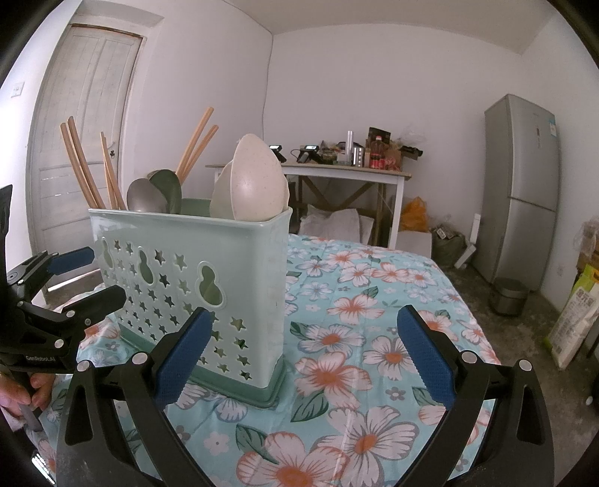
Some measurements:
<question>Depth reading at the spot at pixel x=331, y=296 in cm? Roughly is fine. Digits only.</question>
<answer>32</answer>
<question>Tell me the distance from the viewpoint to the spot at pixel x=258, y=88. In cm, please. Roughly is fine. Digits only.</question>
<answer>216</answer>
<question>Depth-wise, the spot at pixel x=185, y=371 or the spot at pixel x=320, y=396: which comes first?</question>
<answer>spot at pixel x=185, y=371</answer>
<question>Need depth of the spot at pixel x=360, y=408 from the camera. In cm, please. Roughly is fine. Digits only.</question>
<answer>15</answer>
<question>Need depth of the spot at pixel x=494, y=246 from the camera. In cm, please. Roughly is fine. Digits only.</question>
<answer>143</answer>
